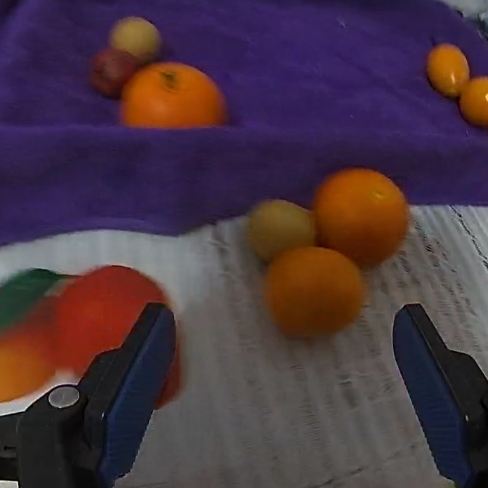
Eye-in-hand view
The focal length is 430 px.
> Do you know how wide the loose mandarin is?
about 1.3 inches
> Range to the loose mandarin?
about 5.1 inches
